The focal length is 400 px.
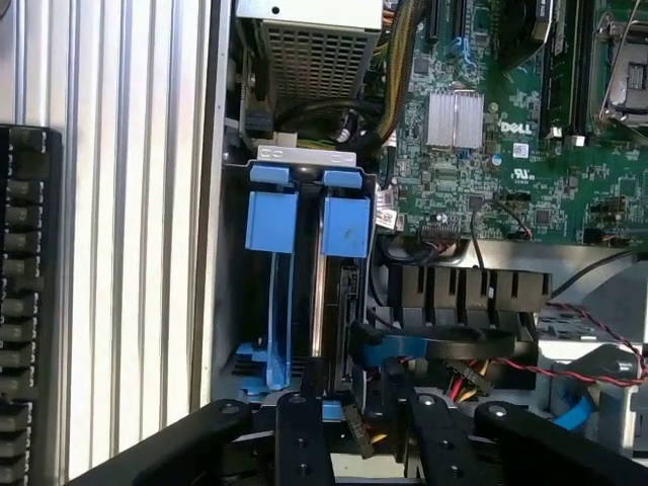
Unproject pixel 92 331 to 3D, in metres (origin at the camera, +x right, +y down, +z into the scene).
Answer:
(-0.194, 0.071, 0.333)

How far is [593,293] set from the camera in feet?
0.97

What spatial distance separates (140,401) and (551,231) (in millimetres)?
377

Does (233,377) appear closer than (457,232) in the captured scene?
Yes

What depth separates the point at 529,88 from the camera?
32.6 centimetres

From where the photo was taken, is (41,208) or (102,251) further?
(102,251)

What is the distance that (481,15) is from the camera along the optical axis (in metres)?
0.32

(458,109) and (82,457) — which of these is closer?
(458,109)

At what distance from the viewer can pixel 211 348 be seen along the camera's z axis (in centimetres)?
16.6

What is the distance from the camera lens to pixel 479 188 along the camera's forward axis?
0.33 m

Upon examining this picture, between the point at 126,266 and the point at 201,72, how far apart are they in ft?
0.58

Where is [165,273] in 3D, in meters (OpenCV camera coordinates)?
(-0.134, 0.022, 0.337)

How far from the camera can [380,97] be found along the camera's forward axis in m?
0.31

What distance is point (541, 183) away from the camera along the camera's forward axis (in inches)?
12.94

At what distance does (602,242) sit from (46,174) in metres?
0.45

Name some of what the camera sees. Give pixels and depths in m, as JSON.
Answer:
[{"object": "slotted-in disk", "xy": [320, 294], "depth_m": 0.189}]

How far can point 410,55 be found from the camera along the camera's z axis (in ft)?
0.79

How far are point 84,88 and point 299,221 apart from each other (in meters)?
0.25
